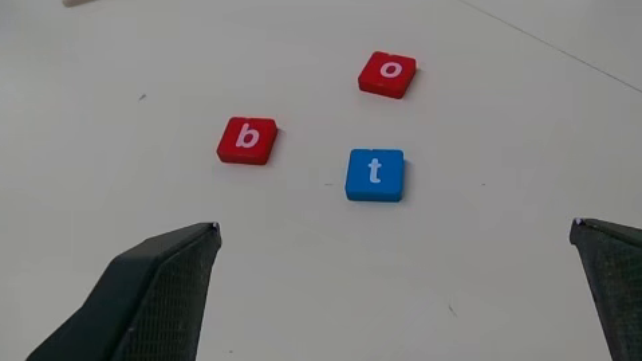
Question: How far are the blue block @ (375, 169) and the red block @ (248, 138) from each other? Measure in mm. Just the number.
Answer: 79

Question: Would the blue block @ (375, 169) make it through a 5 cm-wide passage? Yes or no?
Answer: yes

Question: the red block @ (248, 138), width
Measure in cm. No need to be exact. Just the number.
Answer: 3

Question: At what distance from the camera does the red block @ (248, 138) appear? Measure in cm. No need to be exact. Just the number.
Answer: 31

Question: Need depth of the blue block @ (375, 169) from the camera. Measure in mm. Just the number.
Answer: 280

